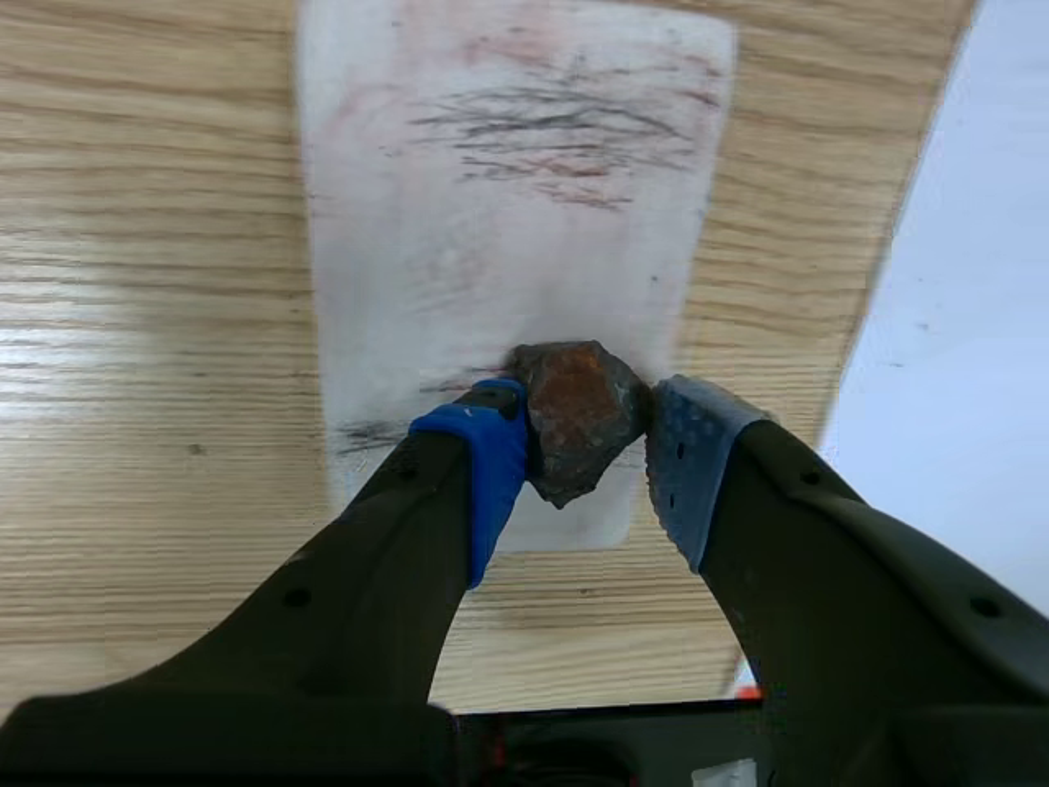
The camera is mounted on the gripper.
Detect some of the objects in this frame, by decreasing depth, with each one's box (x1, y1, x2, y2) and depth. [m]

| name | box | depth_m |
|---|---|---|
| white paper sheet | [823, 0, 1049, 615] | 0.149 |
| white paper sheet | [298, 0, 734, 549] | 0.104 |

